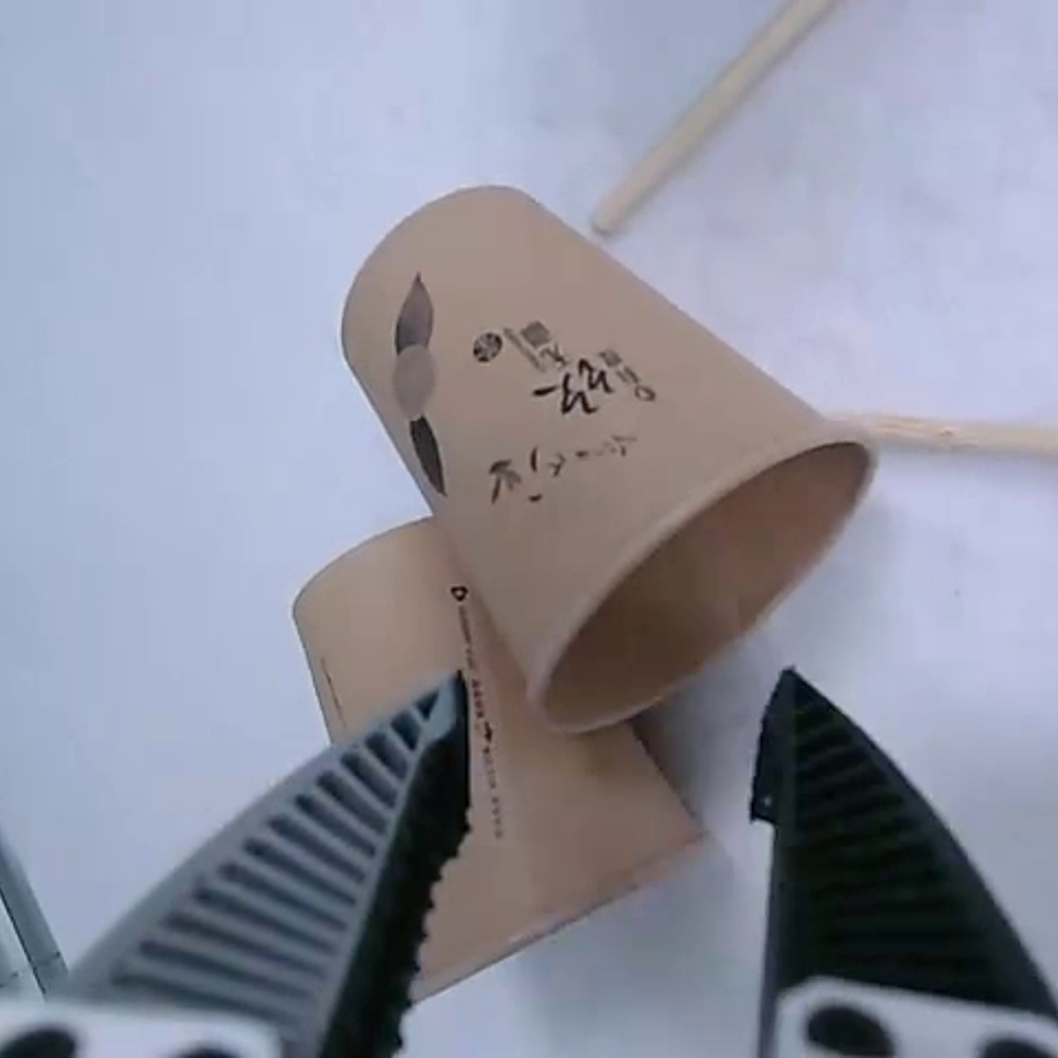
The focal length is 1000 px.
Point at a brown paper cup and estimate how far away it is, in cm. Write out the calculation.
Pixel: (578, 821)
Edges: (366, 543), (564, 922)
Apparent span = √((564 - 366)² + (922 - 543)²) = 428 px
True span ≈ 7.9 cm
Depth = focal length · true span / apparent span = 1000 · 7.9 / 428 = 18.5 cm
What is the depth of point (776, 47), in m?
0.178
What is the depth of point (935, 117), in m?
0.165
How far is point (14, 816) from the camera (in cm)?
42.3
